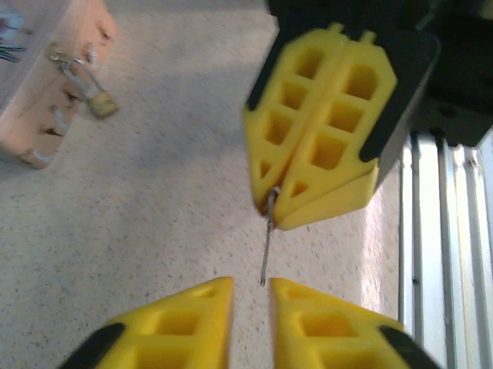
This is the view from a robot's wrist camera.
[request] In the picture, do the jaws of the gripper sit to the left or to the right of the pink tin at [46, 115]?
[reply] Right
[request] Keeping the camera still, which direction would the small brass padlock at [98, 100] have to move to be centred left-to-right in the image? Answer left or right.
[reply] Right
